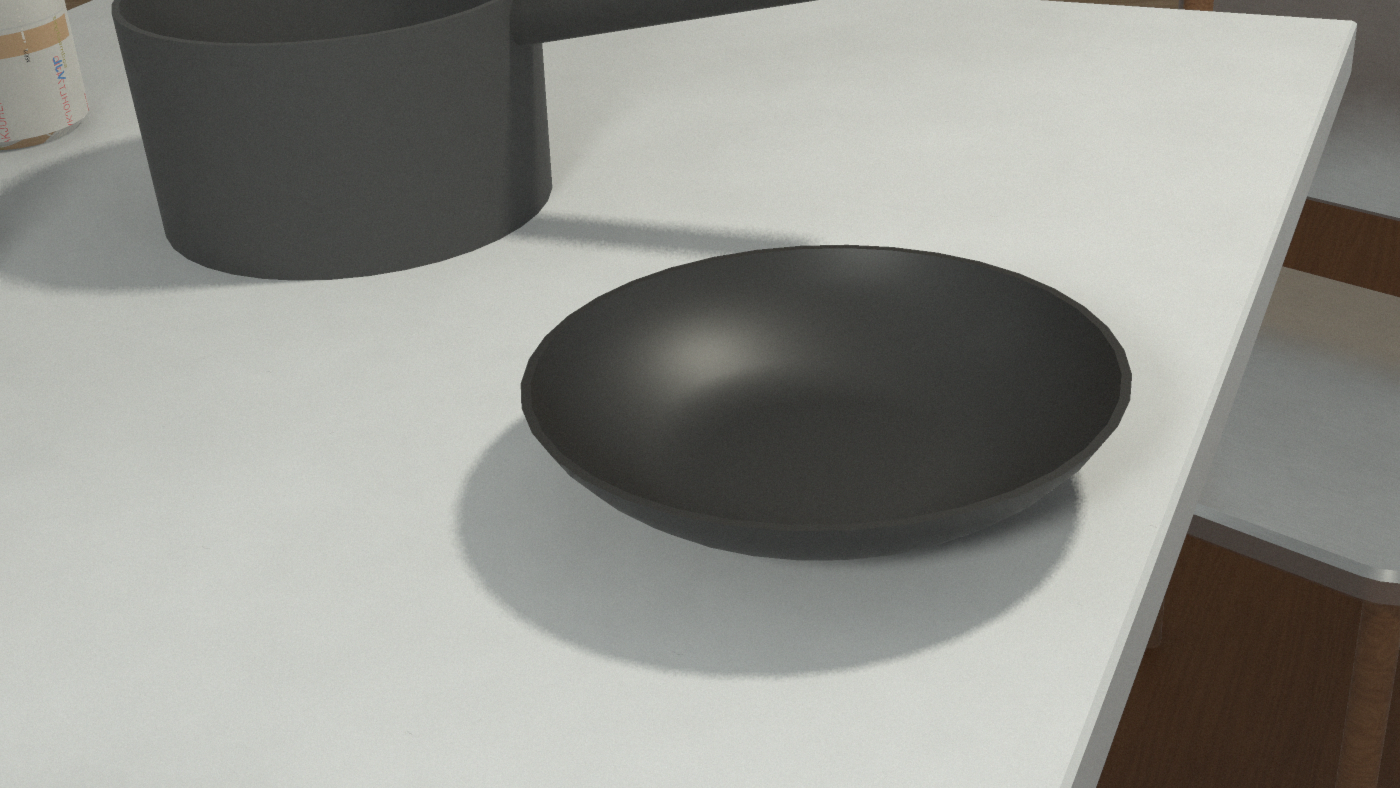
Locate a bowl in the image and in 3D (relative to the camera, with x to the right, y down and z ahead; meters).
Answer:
(826,398), at (0.041, 0.001, 0.577)

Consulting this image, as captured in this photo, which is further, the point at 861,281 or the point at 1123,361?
the point at 861,281

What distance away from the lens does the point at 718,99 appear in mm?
854

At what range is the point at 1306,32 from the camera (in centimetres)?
89.7

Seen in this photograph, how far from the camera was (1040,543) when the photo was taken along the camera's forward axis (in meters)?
0.503

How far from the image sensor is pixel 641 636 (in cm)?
47.4

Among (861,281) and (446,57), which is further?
(446,57)

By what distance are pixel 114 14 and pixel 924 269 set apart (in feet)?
1.102

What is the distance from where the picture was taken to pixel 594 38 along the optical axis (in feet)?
3.125

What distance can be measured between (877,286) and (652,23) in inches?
5.98

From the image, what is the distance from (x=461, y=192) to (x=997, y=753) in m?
0.356

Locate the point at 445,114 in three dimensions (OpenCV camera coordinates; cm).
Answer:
(-9.7, -10.7, 67.7)

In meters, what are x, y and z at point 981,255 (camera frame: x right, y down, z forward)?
(0.108, -0.053, 0.679)

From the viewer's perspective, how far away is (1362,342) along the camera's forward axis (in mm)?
1490

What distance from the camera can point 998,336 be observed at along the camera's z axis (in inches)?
22.56

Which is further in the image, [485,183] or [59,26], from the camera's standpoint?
[59,26]

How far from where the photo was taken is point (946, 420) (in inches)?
22.05

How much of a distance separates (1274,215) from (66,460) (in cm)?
45.7
